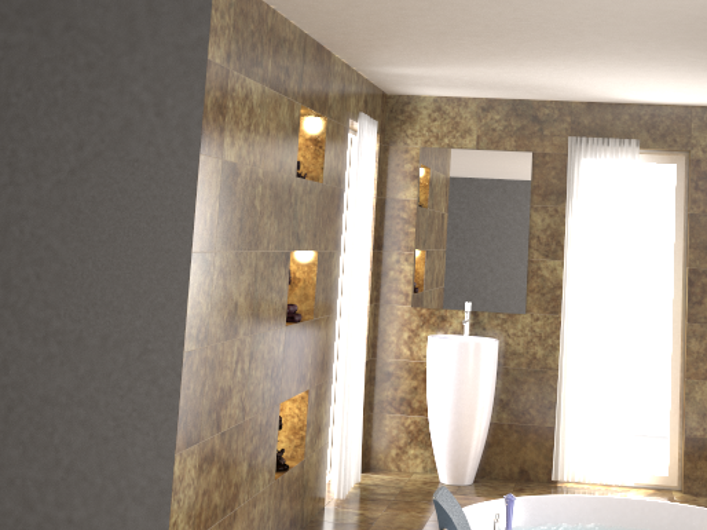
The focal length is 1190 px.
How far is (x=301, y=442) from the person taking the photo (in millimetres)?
6452

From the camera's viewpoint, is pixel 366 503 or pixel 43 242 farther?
pixel 366 503

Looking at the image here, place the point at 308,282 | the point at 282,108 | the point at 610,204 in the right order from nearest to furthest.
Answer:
1. the point at 282,108
2. the point at 308,282
3. the point at 610,204

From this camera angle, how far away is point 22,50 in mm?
4559

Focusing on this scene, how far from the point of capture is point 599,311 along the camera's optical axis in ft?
25.8

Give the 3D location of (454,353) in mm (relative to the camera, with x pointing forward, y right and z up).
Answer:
(7642, 640, -540)

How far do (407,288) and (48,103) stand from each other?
3.99 m

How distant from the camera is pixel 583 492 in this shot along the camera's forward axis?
7739mm

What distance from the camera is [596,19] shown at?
500cm

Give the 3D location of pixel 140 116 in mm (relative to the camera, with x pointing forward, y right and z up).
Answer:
(4470, -792, 557)

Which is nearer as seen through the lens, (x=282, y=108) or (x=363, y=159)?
(x=282, y=108)

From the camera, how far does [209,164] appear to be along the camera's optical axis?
14.9 ft

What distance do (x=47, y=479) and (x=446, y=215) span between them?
4.08 m

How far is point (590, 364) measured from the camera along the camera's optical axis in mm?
7879

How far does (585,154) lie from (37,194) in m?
4.31

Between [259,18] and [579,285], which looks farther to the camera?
[579,285]

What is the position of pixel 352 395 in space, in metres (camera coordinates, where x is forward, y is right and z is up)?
(7.35, 0.00, -0.76)

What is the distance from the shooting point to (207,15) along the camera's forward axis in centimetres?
442

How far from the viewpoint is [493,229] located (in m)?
8.02

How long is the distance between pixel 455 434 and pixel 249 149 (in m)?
3.24

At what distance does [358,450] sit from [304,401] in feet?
4.22

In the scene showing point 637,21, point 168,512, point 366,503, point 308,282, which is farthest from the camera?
point 366,503

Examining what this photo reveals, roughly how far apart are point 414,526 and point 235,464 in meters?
1.75
